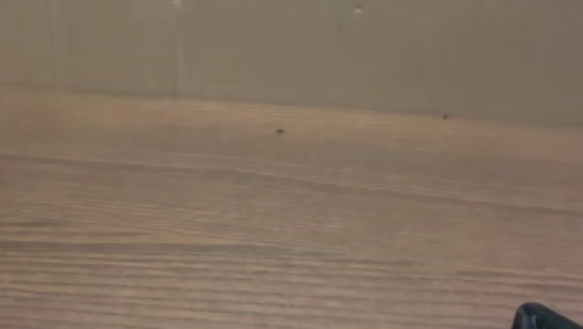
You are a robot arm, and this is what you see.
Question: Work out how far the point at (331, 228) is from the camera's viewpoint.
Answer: 0.441 meters.

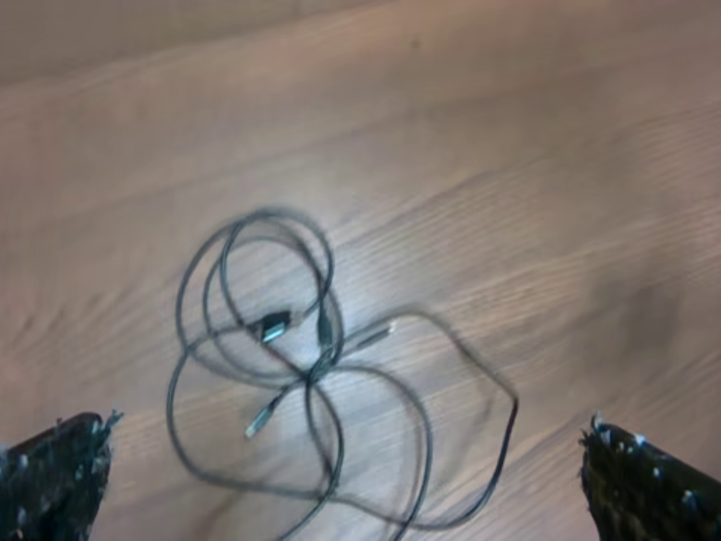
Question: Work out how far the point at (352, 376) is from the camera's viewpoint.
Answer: 0.486 meters.

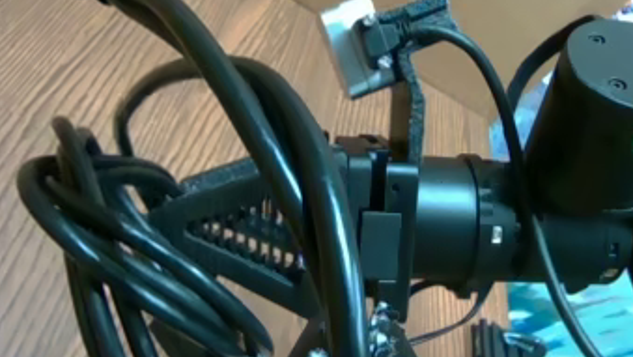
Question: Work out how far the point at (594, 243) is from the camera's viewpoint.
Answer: 0.255 meters.

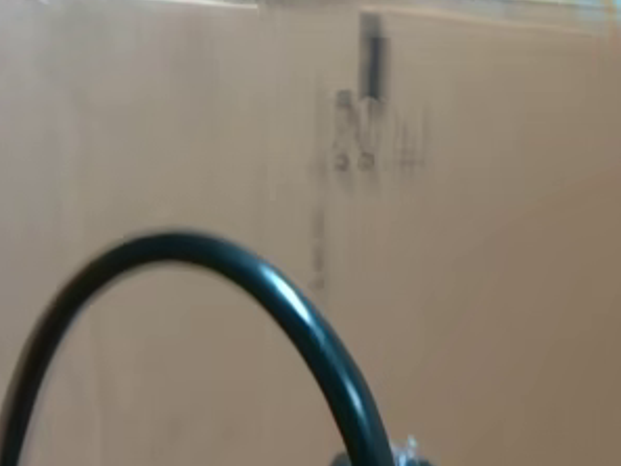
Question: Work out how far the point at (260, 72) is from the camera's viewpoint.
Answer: 0.509 meters.

